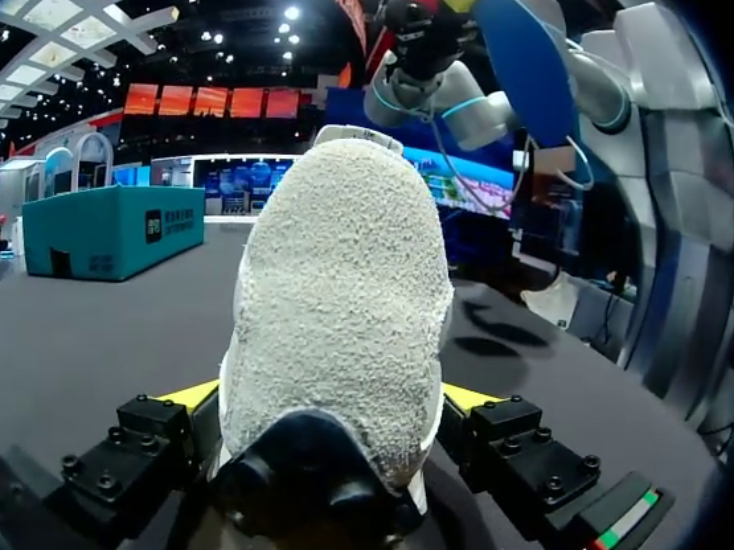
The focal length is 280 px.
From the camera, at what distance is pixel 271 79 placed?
4373 millimetres

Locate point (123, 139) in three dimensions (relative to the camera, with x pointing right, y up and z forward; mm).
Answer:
(-4960, 2958, 3642)

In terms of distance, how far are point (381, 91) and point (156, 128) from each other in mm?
6093

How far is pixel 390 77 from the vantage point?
333 millimetres

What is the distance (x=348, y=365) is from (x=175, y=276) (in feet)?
1.317

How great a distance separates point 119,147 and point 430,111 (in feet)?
21.623

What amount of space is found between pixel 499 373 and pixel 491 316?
143 mm

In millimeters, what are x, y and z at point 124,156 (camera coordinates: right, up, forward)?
(-4909, 2568, 3771)

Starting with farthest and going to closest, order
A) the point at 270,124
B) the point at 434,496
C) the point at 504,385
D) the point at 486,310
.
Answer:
the point at 270,124 → the point at 486,310 → the point at 504,385 → the point at 434,496

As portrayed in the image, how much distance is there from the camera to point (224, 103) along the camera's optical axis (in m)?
4.235

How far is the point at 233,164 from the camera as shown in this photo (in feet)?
15.371

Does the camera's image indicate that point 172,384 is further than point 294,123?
No

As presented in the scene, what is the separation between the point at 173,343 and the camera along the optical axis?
0.182m

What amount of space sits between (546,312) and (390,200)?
2.051 metres

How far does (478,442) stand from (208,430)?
0.278 feet

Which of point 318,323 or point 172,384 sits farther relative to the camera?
point 172,384

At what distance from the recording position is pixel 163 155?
162.00 inches

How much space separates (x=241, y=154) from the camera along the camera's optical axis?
4650mm

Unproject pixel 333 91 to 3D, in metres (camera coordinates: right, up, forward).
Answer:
(-0.239, 1.530, 1.963)

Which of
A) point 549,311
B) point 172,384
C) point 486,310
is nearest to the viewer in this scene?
point 172,384

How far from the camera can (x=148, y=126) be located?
12.448 ft

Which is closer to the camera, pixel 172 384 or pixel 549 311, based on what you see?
pixel 172 384

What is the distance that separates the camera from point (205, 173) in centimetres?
454.8
